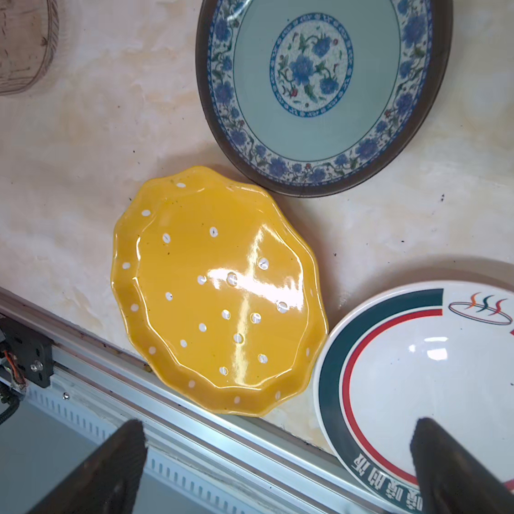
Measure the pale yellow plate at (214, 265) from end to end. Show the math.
Real size ≈ 19.3 cm
Edge pixels: (140, 190), (295, 394)
Size in pixels = sqrt((295 - 140)^2 + (394 - 190)^2) = 256 px
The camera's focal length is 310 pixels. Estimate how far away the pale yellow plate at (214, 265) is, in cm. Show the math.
Distance = focal length * real size / size in pixels = 310 * 19.3 / 256 = 23.4 cm
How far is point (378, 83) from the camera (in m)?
0.18
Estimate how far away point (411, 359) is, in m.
0.22
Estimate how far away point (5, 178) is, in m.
0.33
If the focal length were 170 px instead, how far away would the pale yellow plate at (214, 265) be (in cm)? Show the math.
Distance = focal length * real size / size in pixels = 170 * 19.3 / 256 = 12.8 cm
